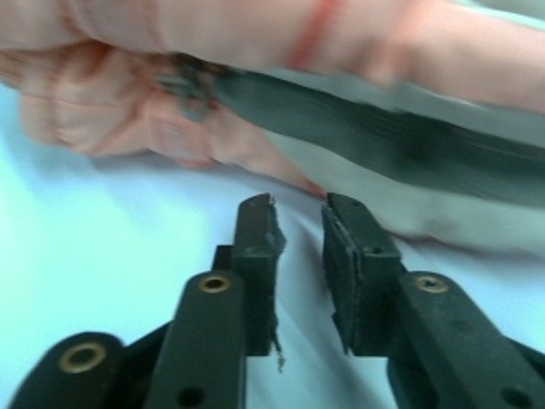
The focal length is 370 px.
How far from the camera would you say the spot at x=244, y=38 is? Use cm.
~9.1 centimeters
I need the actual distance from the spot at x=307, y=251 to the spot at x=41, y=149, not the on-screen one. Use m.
~0.118 meters
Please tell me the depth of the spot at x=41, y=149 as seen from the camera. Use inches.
~5.9 inches
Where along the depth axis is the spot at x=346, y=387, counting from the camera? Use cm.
~10.3 centimeters
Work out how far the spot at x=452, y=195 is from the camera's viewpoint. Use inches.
~4.1 inches
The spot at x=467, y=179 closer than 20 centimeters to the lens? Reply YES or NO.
YES
